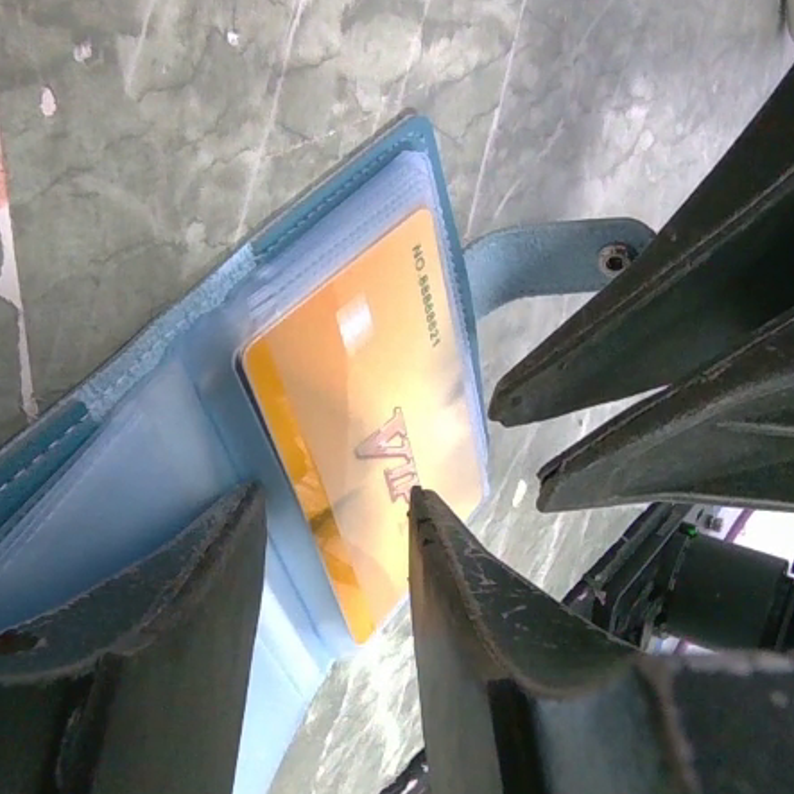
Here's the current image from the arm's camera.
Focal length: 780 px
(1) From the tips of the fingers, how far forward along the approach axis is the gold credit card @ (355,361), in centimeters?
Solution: 2.5 centimeters.
